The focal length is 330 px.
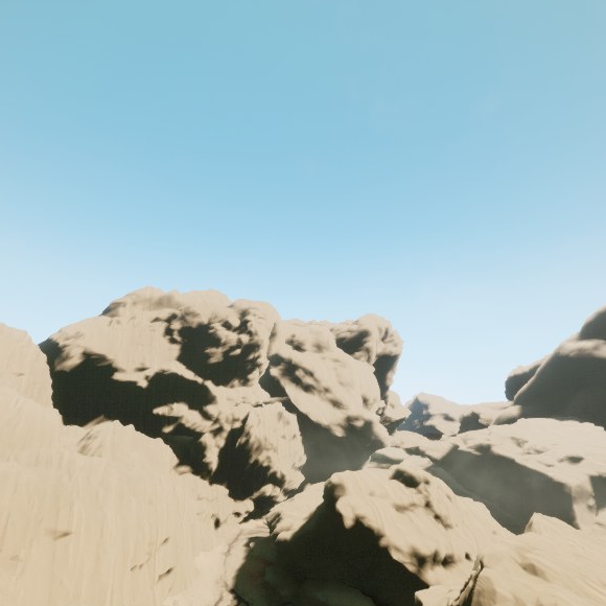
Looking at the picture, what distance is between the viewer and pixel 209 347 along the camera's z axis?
196 ft

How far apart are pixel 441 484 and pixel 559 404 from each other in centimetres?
6584

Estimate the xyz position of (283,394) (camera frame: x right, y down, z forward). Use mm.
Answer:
(-4760, 22204, 78876)

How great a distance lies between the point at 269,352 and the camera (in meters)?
69.5

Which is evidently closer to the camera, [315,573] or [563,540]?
[563,540]

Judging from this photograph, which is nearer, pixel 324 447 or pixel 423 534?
pixel 423 534

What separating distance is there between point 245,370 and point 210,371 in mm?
6597

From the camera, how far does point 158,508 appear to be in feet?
105

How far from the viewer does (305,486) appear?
204 ft

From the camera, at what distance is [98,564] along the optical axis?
21.4 metres

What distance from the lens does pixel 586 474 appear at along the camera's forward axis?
49.0 meters

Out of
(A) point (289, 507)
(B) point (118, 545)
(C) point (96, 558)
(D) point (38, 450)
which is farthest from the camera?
(A) point (289, 507)

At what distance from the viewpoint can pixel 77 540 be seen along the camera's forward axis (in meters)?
21.9

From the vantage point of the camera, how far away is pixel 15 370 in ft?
141

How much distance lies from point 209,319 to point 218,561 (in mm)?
40136

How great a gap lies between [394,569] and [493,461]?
39.6 meters

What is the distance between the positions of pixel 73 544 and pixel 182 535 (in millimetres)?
15514

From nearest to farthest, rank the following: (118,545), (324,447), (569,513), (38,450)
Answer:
(118,545)
(38,450)
(569,513)
(324,447)

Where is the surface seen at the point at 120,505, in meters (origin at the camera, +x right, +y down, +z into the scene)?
(-15.36, 17.12, 27.12)

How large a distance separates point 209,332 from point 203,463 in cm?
2306

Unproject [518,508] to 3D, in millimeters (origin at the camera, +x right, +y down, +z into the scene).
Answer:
(33405, 32183, 52012)

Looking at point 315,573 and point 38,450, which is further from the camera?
point 315,573

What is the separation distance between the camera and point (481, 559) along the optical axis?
643 inches
